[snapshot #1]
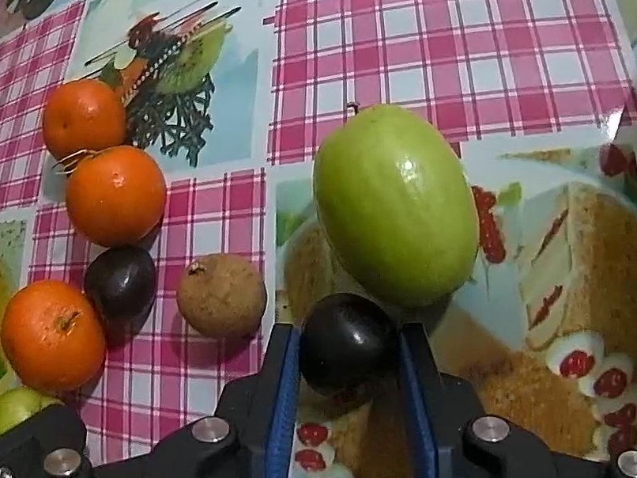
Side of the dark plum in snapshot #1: left.
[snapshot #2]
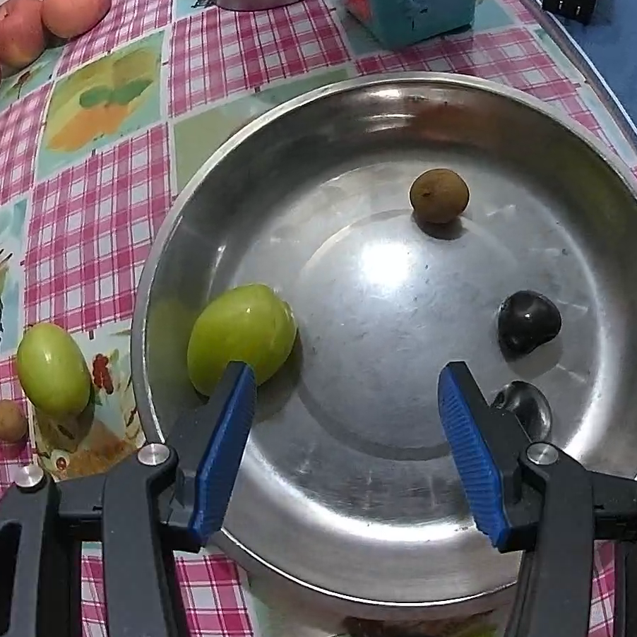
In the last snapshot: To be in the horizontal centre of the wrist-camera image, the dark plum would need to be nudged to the left.
